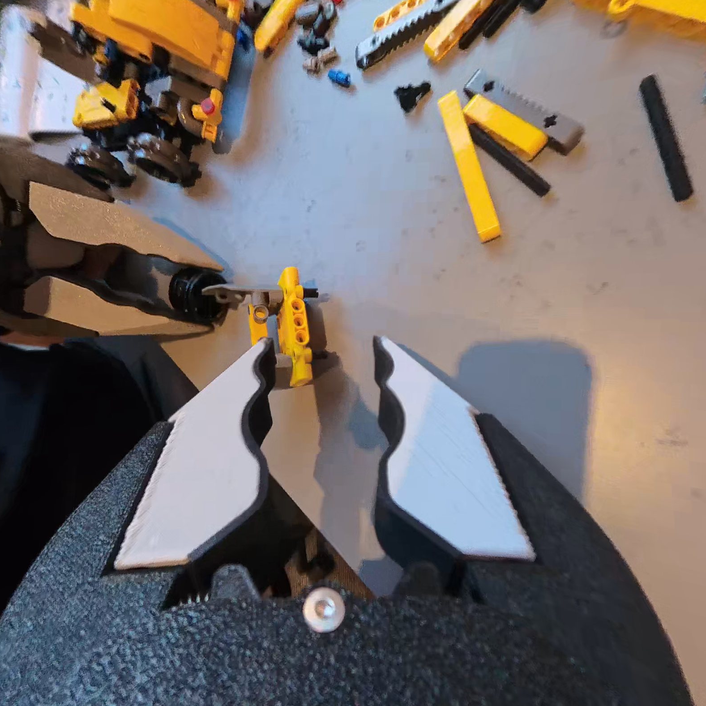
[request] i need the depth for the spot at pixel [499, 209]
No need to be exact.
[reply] about 16 cm
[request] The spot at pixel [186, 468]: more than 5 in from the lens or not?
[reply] no
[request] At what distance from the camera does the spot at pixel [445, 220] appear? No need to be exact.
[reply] about 17 cm
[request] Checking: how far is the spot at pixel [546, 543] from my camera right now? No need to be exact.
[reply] about 7 cm
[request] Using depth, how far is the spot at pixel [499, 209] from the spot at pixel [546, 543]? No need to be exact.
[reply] about 14 cm
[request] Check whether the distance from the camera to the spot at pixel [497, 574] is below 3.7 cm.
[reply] no
